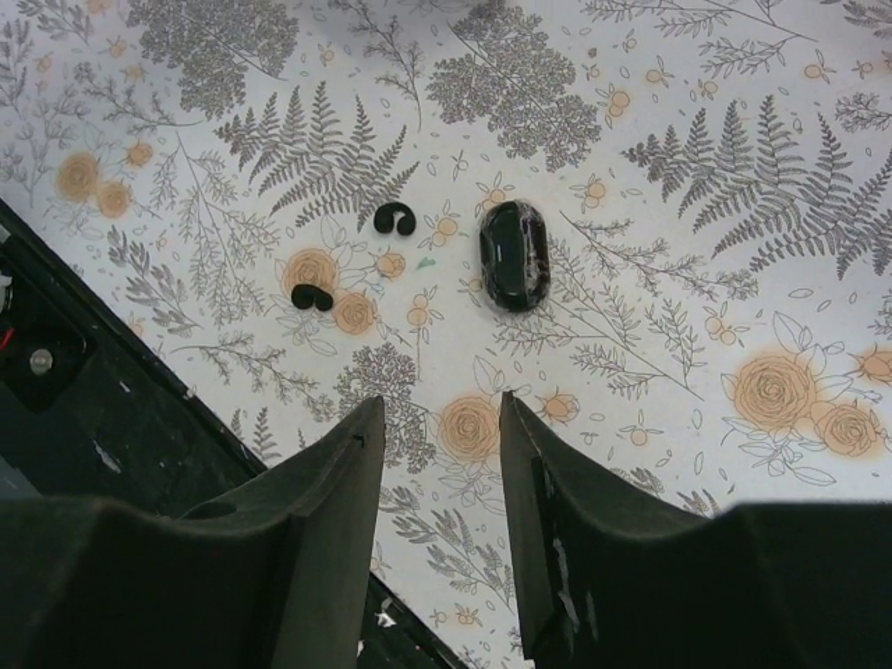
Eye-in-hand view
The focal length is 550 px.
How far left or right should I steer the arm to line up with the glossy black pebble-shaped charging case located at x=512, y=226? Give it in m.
0.039 right

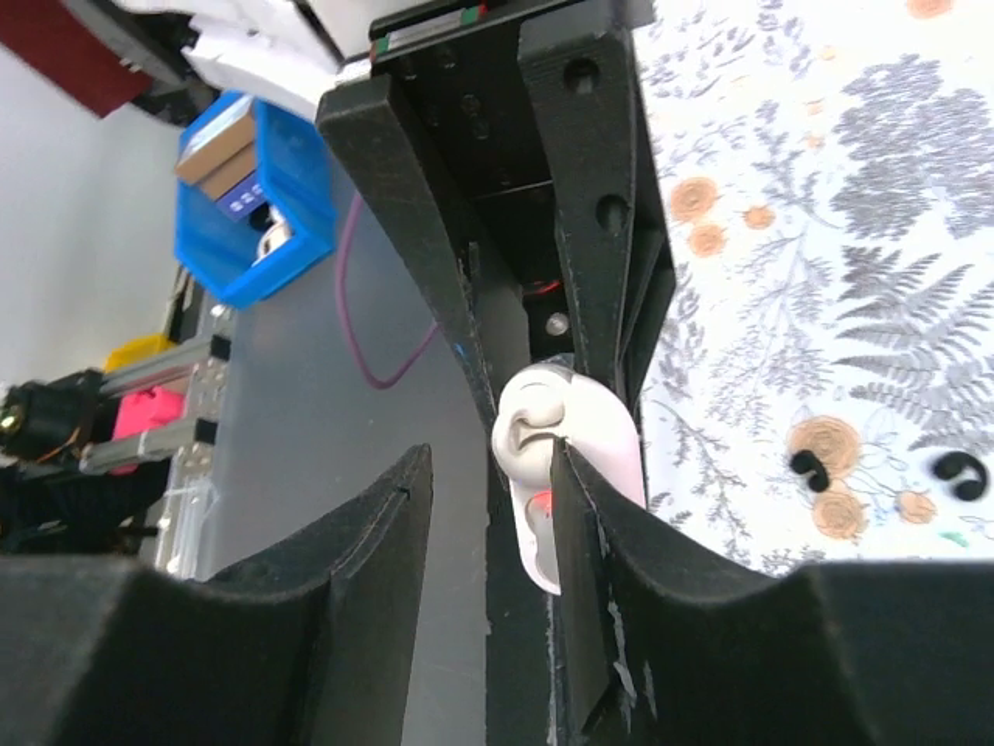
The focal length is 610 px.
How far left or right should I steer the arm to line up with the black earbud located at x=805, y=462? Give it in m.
0.186 right

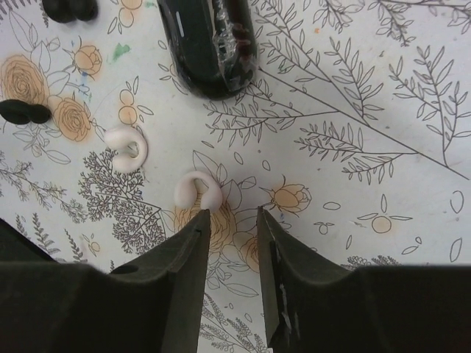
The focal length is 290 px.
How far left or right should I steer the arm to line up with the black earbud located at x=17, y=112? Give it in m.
0.130 left

